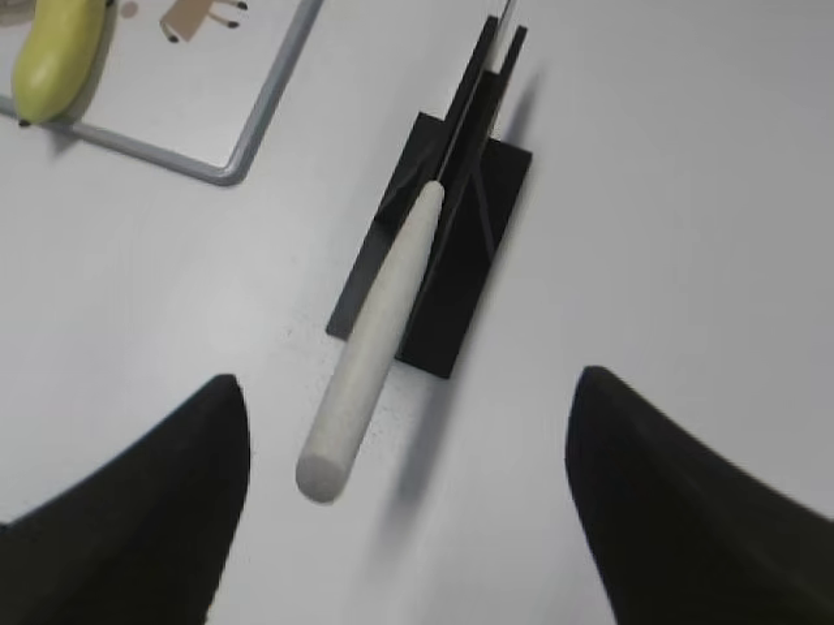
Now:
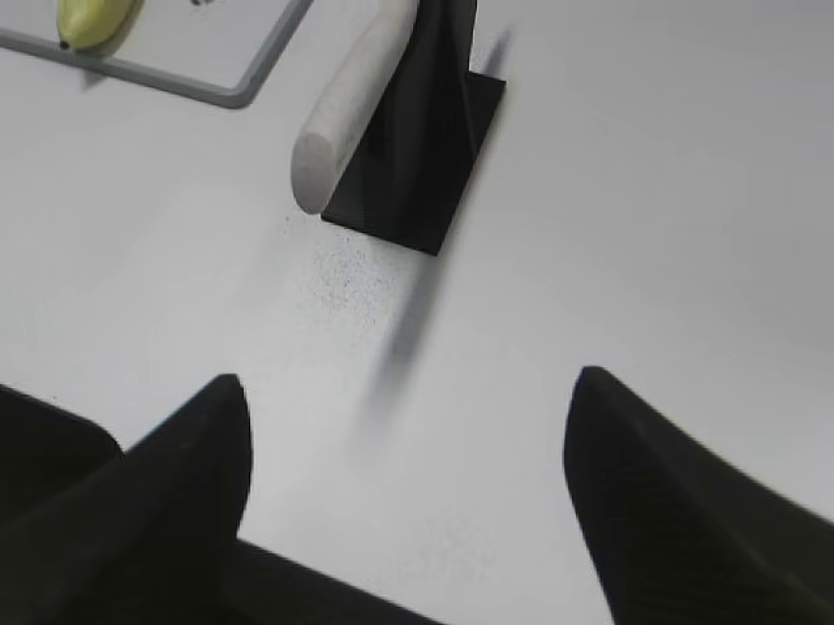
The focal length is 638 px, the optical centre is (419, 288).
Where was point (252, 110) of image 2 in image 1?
[246, 183]
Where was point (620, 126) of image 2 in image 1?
[654, 212]
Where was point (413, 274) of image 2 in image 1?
[422, 399]
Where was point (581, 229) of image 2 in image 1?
[600, 347]
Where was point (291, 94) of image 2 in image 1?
[288, 163]
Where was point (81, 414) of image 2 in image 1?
hidden
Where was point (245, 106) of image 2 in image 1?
[238, 182]
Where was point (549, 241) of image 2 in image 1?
[565, 361]
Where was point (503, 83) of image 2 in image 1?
[529, 156]
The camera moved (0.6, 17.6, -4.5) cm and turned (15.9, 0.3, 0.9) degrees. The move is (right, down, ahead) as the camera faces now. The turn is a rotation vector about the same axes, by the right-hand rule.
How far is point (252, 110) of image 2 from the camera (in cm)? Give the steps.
Same point in image 1: (246, 183)
Lens distortion: small
Corrected for the turn = (246, 183) rotated by (-15.9, -0.3, -0.9) degrees = (243, 364)
Disparity in y = 364 - 110 = 254 px
Pixels from centre = 364 - 288 = 76 px
Depth = (focal length × move down - pixels from centre × move ahead) / disparity = (638 × 17.6 - 76 × (-4.5)) / 254 = (11228.8 - (-342)) / 254 = 11570.8 / 254 = 45.6 cm
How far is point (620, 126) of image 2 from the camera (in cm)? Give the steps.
Same point in image 1: (654, 212)
Lens distortion: small
Corrected for the turn = (654, 212) rotated by (-15.9, -0.3, -0.9) degrees = (652, 387)
Disparity in y = 387 - 126 = 261 px
Pixels from centre = 387 - 288 = 99 px
Depth = (focal length × move down - pixels from centre × move ahead) / disparity = (638 × 17.6 - 99 × (-4.5)) / 261 = (11228.8 - (-445.5)) / 261 = 11674.3 / 261 = 44.7 cm
